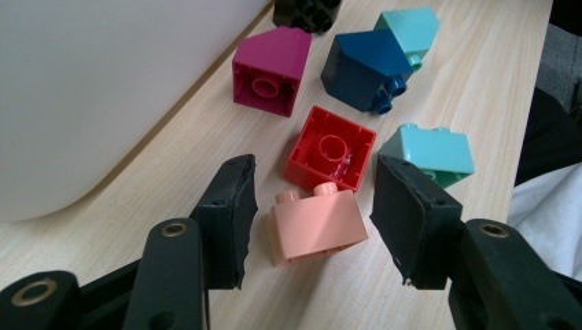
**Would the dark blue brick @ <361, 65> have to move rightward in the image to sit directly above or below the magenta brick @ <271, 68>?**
no

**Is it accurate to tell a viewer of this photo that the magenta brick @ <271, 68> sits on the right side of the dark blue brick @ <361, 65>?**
no

